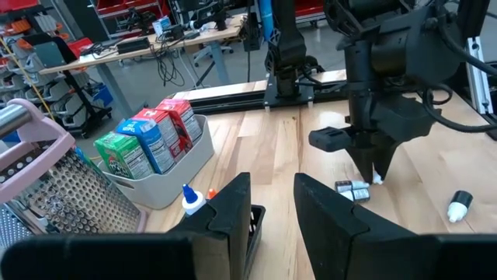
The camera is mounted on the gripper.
The basket @ (154, 190) lies to the gripper's left.
Measured against the claw, the white cap @ (458, 210) lies right.
Along the tool axis, the basket @ (154, 190) sits beyond the tool tip by 27 cm.
In image space, the end effector points at the white cap @ (458, 210) after moving down.
